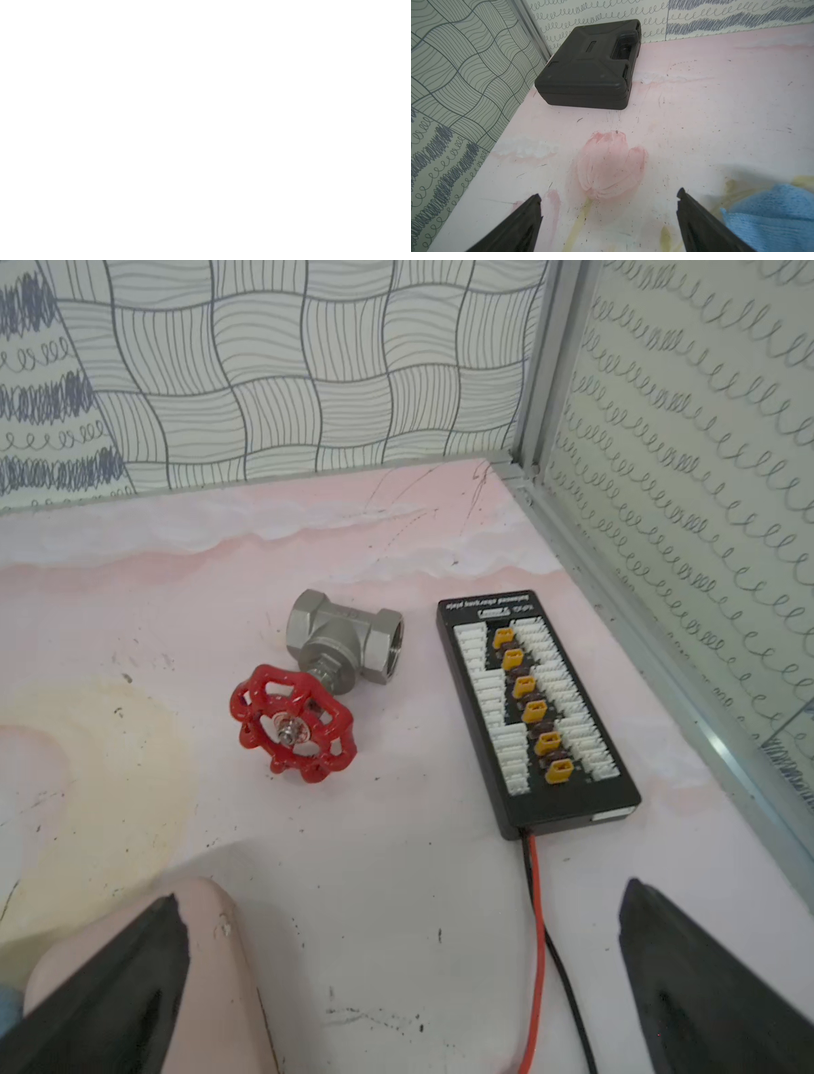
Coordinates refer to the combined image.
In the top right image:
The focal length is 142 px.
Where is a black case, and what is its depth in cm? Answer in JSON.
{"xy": [585, 66], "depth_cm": 27.0}
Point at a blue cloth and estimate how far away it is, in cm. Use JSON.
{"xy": [771, 218], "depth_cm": 12.4}
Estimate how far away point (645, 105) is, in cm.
27.3
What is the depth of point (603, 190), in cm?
20.2
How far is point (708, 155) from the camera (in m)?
0.20
